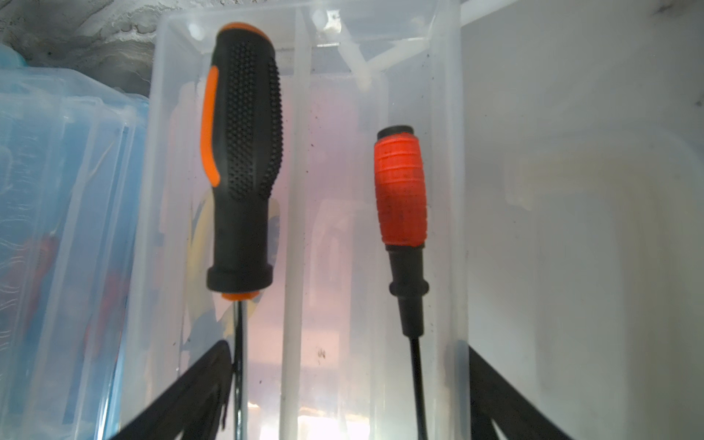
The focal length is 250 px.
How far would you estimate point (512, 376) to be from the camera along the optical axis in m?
0.216

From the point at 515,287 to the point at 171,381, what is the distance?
30.8 cm

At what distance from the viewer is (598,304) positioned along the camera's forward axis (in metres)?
0.214

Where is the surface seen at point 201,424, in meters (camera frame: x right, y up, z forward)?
(-0.045, -0.063, 0.080)

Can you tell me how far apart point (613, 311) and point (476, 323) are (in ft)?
0.372

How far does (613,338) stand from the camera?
21.0 centimetres

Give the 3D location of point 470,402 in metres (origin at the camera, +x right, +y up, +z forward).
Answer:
(0.043, -0.058, 0.082)

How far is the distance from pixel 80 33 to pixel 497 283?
55.7 centimetres

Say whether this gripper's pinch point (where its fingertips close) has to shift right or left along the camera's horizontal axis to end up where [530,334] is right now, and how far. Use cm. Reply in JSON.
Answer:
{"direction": "right", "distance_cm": 16.6}

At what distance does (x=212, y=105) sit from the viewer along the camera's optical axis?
9.6 centimetres

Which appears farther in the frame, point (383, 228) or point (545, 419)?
point (383, 228)

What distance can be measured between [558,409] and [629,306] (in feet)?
0.335

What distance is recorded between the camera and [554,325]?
216 mm

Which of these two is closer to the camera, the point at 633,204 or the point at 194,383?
the point at 194,383

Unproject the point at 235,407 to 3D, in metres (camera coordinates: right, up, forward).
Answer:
(-0.045, -0.076, 0.105)

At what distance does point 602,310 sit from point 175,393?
1.018 feet

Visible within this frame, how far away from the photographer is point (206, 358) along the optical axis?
0.083 m

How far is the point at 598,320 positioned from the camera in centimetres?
21.3

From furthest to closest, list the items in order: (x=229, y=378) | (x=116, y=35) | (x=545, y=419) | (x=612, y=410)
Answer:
(x=116, y=35)
(x=612, y=410)
(x=229, y=378)
(x=545, y=419)

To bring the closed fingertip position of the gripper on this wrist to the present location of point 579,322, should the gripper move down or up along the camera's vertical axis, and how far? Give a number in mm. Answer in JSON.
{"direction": "down", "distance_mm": 36}

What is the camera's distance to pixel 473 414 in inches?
3.20

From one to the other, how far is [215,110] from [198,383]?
0.289ft

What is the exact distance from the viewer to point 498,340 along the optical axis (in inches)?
8.67

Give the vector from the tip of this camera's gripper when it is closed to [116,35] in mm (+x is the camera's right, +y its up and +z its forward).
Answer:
(-282, 262, 212)

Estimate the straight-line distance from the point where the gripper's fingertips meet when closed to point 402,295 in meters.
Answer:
0.033

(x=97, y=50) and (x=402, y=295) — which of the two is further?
(x=97, y=50)

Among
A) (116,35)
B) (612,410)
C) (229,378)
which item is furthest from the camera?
(116,35)
